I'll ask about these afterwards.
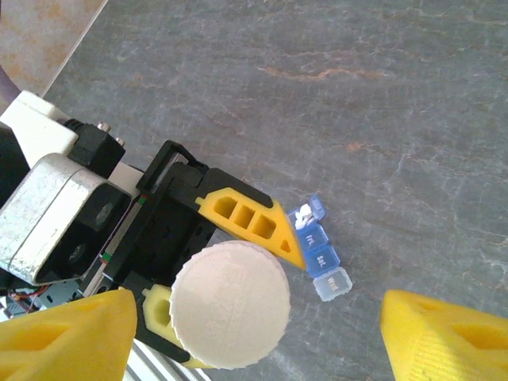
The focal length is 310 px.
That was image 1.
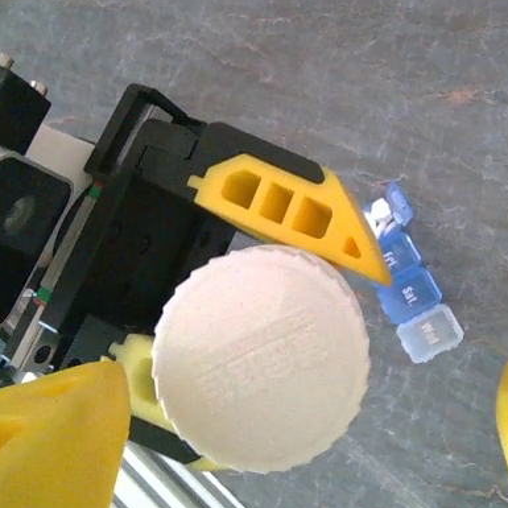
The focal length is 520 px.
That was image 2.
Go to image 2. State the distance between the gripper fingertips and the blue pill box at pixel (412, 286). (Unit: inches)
10.9
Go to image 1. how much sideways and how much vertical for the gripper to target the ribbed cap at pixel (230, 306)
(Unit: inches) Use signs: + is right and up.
-0.4, -0.3
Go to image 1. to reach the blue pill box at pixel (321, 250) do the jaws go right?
Yes
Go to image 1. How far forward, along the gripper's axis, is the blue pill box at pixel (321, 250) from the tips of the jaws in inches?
9.1
